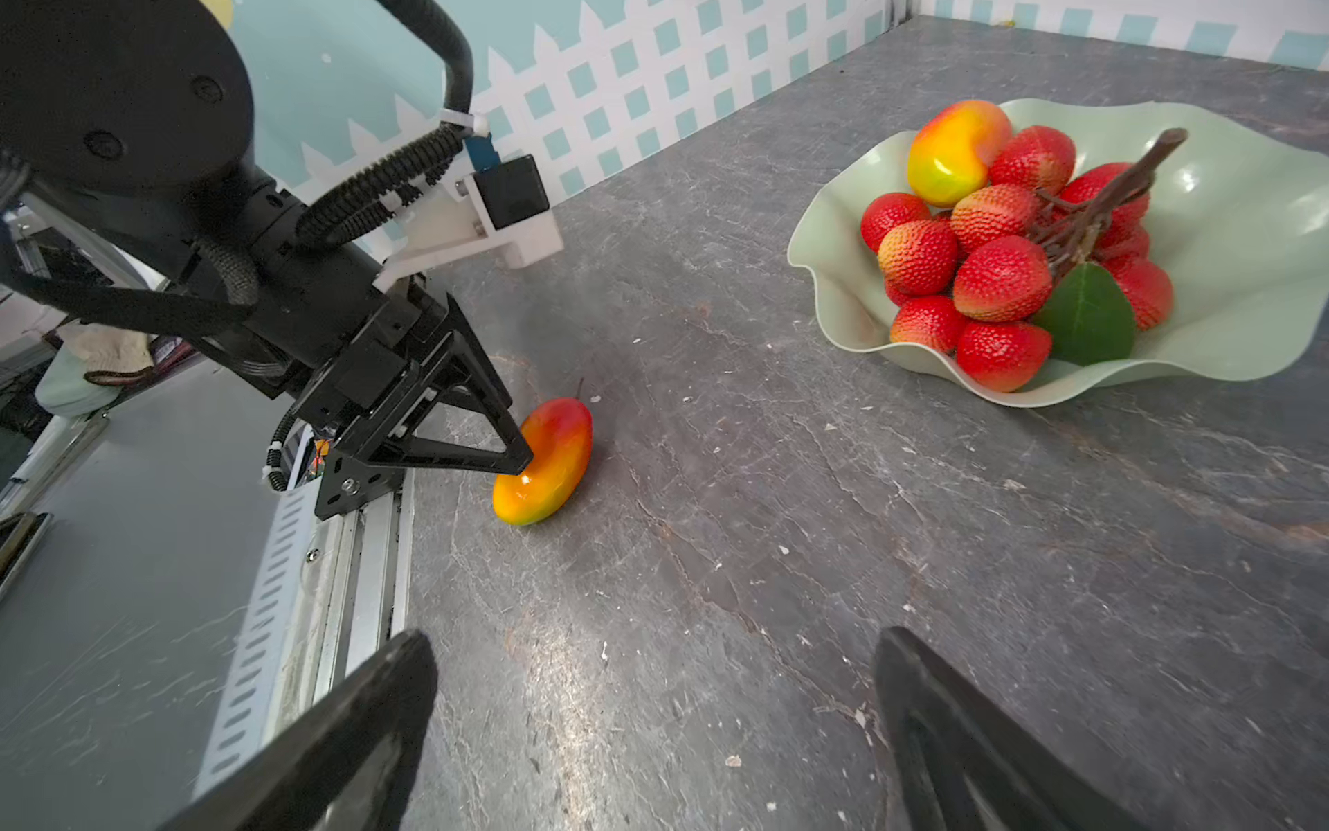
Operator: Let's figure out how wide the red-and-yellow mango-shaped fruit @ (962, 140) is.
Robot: 4.3 centimeters
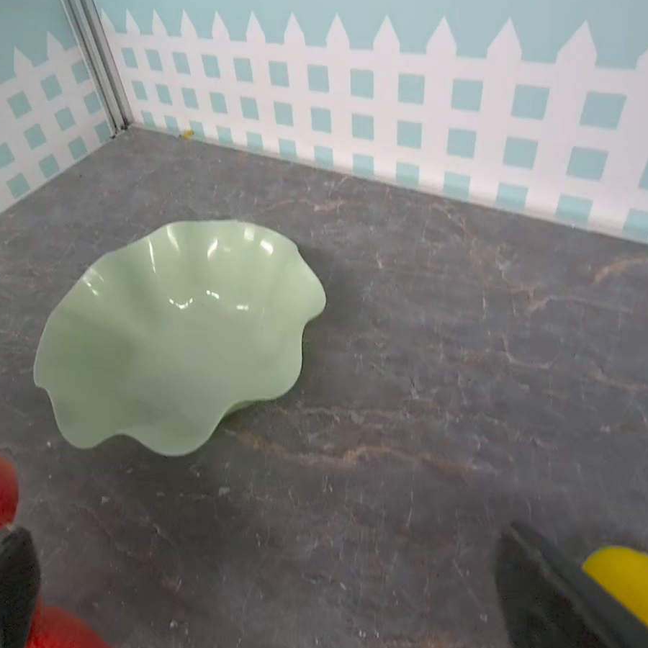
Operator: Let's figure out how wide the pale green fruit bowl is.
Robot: 21.6 centimeters
